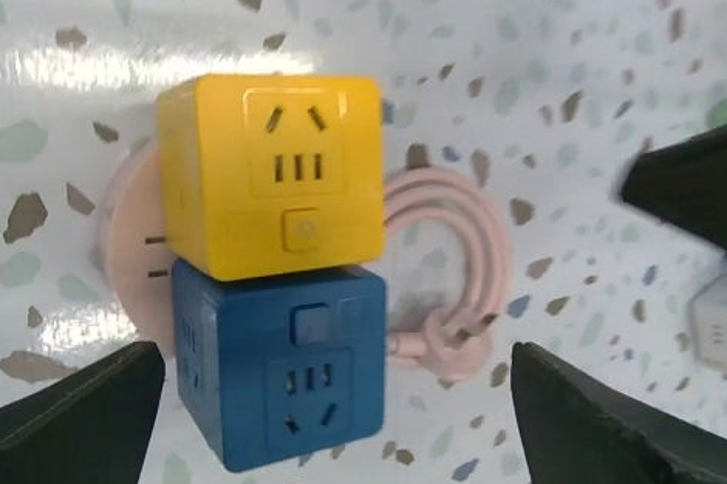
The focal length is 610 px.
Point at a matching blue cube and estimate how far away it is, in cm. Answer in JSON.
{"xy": [280, 353], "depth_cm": 18.7}
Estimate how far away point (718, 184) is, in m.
0.173
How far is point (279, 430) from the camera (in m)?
0.192
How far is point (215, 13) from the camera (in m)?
0.244
